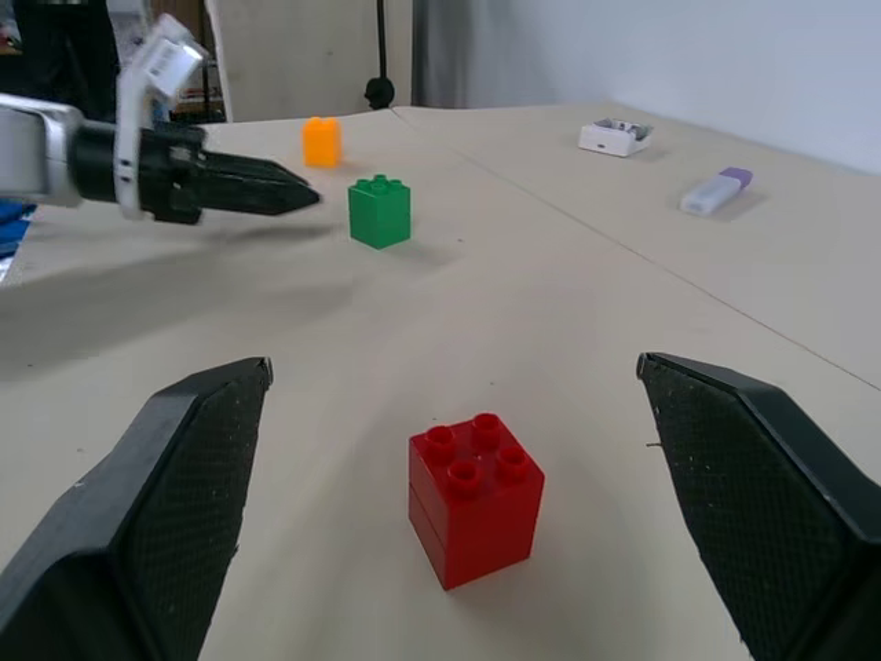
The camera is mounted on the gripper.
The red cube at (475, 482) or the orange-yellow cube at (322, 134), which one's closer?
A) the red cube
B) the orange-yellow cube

A

